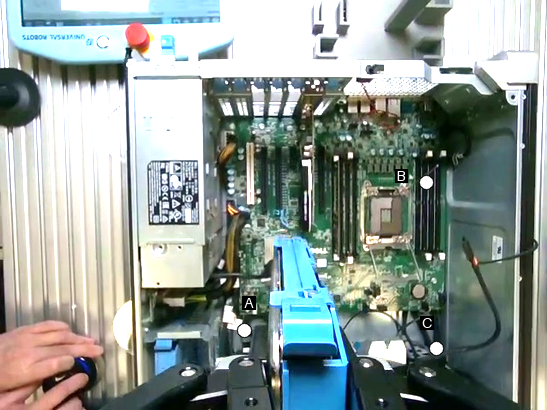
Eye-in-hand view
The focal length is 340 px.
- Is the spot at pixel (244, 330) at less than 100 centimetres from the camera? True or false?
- true
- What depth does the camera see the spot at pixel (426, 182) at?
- approx. 49.1 centimetres
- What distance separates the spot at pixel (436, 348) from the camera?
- approx. 51.3 centimetres
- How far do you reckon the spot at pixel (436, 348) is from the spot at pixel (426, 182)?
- approx. 25.6 centimetres
